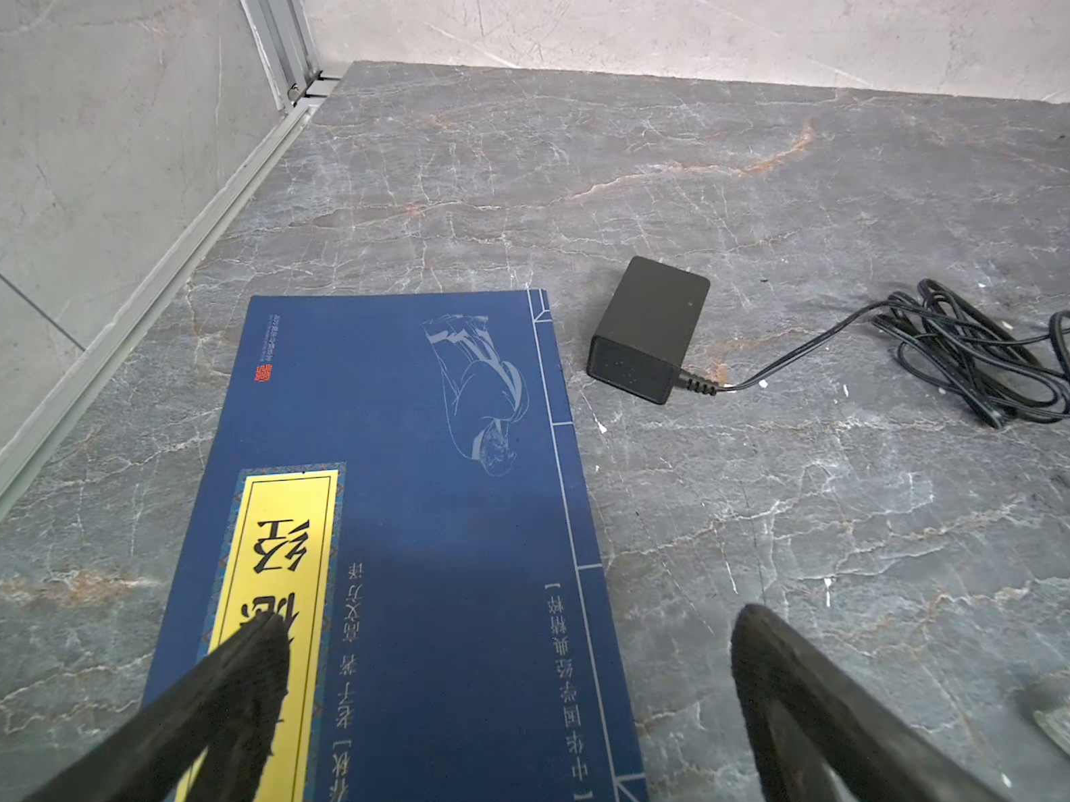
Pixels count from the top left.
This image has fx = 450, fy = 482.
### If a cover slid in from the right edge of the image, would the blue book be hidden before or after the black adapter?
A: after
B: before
A

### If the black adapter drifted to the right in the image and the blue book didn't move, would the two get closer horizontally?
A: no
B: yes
A

